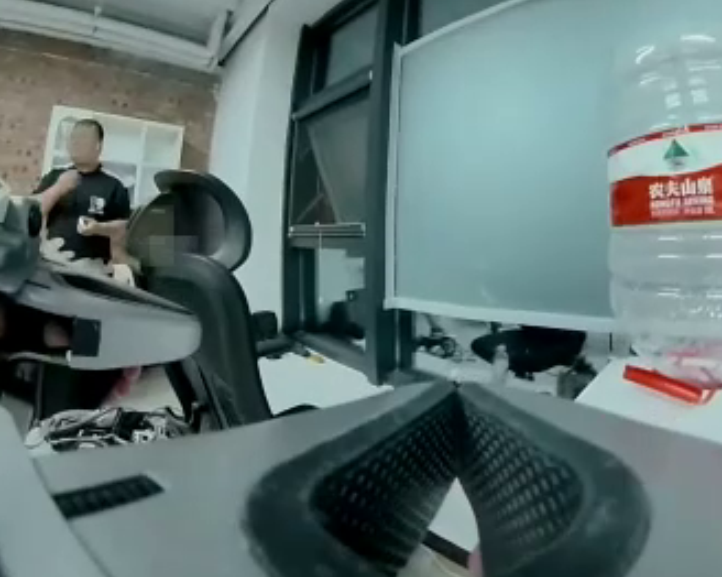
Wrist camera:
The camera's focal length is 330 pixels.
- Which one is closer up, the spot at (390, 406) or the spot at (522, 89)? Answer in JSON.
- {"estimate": "spot at (390, 406)"}
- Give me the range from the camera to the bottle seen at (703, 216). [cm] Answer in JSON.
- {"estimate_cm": 19.6}
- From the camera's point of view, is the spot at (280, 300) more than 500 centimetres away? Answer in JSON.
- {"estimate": false}
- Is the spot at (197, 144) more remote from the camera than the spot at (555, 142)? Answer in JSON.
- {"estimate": true}
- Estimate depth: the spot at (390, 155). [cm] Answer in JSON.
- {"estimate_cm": 140.7}
